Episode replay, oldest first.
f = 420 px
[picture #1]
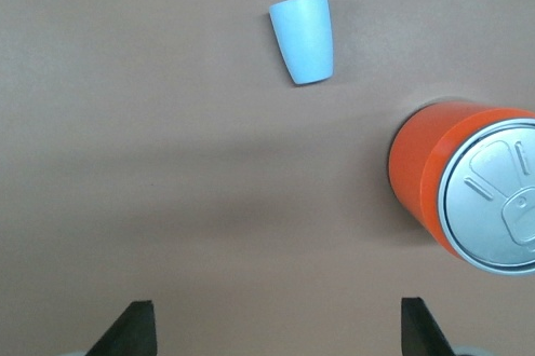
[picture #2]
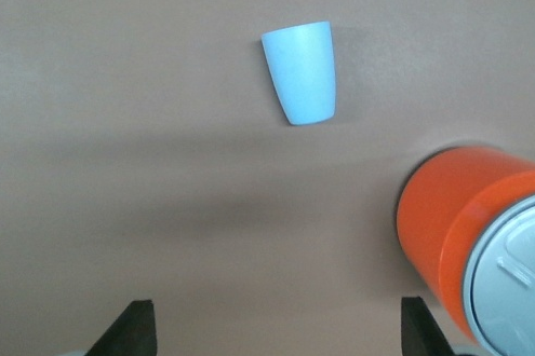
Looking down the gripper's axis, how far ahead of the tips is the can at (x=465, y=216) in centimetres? 19.4
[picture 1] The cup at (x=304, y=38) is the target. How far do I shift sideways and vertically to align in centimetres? right: 1.2; up: 16.0
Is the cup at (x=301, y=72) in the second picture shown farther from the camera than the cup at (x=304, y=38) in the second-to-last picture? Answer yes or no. no
